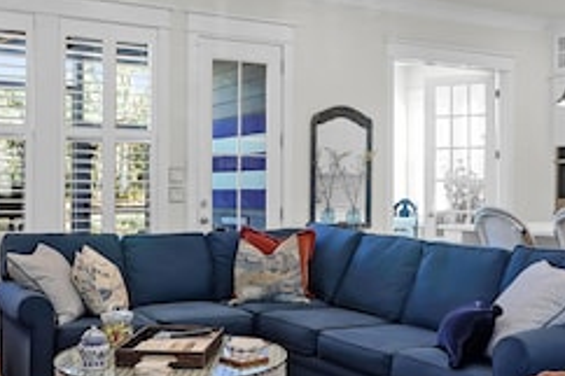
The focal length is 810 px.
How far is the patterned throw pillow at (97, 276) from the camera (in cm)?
420.7
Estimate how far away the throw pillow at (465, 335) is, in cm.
322.1
